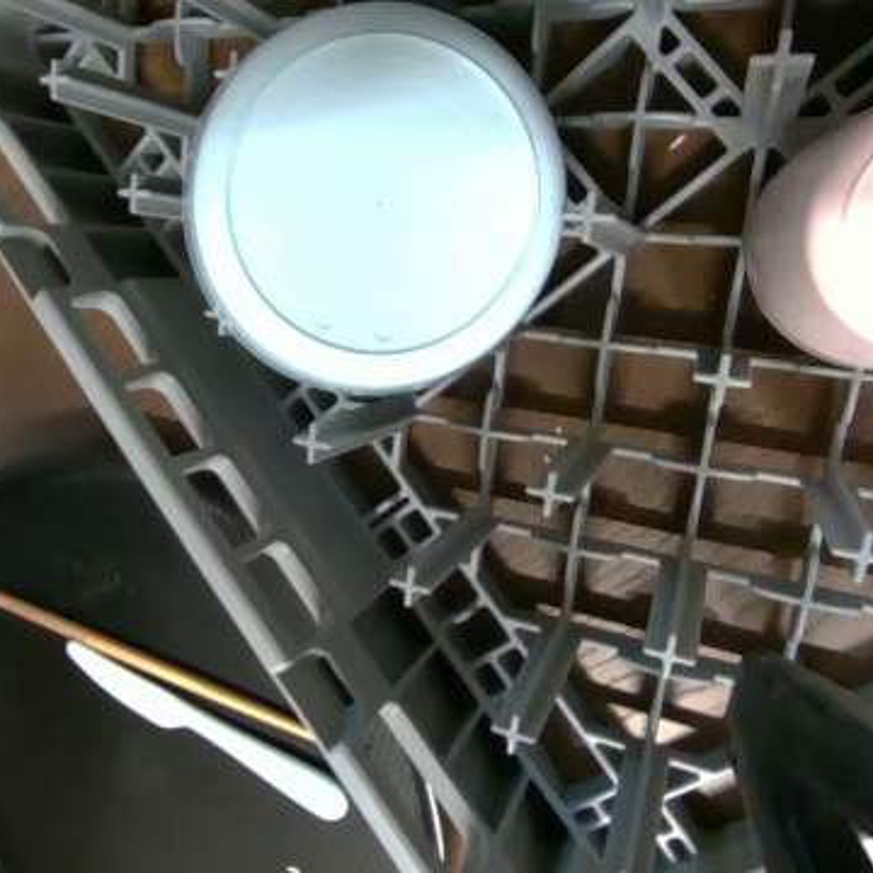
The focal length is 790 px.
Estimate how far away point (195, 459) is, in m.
0.288
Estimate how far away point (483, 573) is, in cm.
31.9
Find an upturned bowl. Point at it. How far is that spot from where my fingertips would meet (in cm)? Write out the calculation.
Where the fingertips would meet: pixel (325, 721), depth ≈ 9.5 cm
Upturned bowl: pixel (374, 180), depth ≈ 20.0 cm
Ahead = object depth − fingertip depth = 20.0 − 9.5 = 10.5 cm
Right of the fingertips ≈ 1.2 cm
Down from the fingertips ≈ -9.9 cm
Total distance = √(ahead² + right² + down²) = √(10.5² + 1.2² + (-9.9)²) = 14.5 cm
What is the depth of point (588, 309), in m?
0.288
